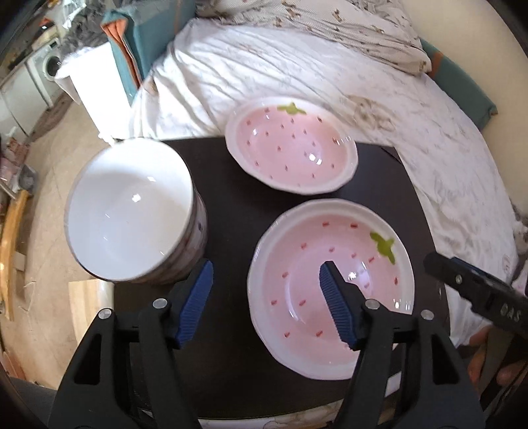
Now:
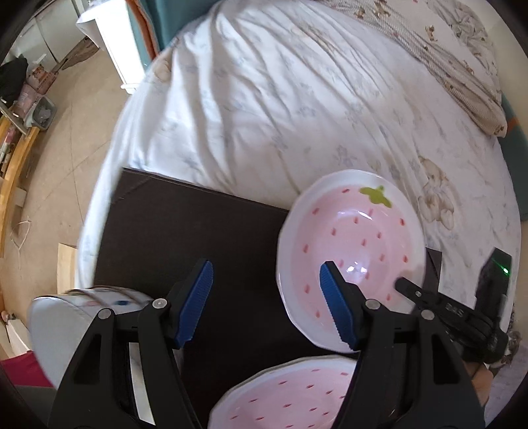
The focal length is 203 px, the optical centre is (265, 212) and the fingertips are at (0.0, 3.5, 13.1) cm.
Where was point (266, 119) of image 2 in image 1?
[229, 99]
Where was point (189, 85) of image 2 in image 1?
[172, 92]
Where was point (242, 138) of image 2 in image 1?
[216, 109]
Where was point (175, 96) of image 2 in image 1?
[164, 100]
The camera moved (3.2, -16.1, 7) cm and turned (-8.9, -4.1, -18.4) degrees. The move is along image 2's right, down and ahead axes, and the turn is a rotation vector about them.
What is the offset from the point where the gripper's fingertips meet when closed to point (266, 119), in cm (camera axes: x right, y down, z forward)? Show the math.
Match in image 1: (229, 99)
Lens distortion: too large to triangulate
Depth ≈ 24.0 cm
Right of the camera ≈ 0.1 cm
Down from the camera ≈ -11.7 cm
Offset = (right, down, depth) − fingertips = (0.1, -11.7, 24.0) − (0.0, 3.5, 13.1) = (0.1, -15.2, 10.9) cm
Would closing now pinch that exact spot? no
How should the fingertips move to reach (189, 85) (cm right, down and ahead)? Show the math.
Match in image 1: (172, 92)
Lens distortion: too large to triangulate
Depth ≈ 22.4 cm
Right of the camera ≈ -10.3 cm
Down from the camera ≈ -17.3 cm
Offset = (right, down, depth) − fingertips = (-10.3, -17.3, 22.4) − (0.0, 3.5, 13.1) = (-10.3, -20.8, 9.3) cm
Would closing now pinch that exact spot? no
